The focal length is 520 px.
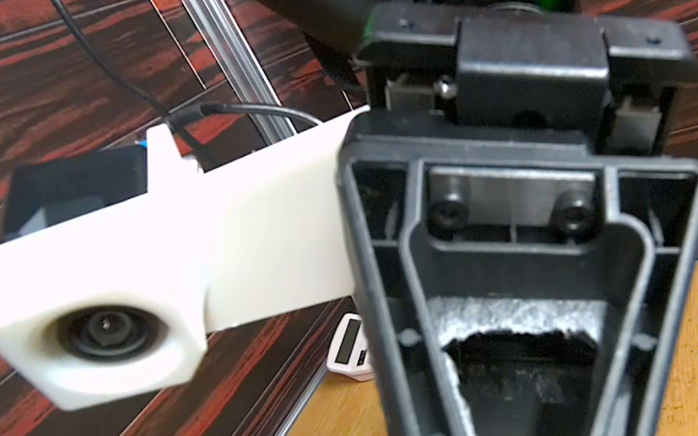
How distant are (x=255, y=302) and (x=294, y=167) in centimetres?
3.2

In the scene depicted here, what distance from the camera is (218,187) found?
0.13 m

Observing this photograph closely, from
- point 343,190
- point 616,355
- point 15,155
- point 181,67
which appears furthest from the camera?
point 181,67

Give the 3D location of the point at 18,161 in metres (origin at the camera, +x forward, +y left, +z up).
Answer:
(0.602, 0.293, 0.042)

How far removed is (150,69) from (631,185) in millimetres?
714

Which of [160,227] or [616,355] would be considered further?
[160,227]

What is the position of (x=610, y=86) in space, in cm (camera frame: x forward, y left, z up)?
(9.5, -5.0, 2.4)

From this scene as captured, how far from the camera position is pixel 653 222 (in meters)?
0.08

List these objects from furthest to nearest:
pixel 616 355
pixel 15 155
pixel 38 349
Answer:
pixel 15 155 > pixel 38 349 > pixel 616 355

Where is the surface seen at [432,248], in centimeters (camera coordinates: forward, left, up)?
(9.4, -1.6, -0.5)

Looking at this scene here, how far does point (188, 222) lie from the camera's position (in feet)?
0.41

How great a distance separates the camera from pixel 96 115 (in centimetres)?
66.5

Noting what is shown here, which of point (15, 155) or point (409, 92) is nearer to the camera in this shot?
point (409, 92)

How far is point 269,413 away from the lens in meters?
0.76

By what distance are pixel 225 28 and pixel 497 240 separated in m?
0.75

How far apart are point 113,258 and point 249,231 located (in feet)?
0.08

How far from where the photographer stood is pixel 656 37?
9.0 centimetres

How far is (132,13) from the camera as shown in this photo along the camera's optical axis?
0.72m

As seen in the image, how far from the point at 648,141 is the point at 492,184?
36mm

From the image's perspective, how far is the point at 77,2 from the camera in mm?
680

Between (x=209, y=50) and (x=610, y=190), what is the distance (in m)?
0.78

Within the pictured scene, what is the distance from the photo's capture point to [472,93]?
96 millimetres
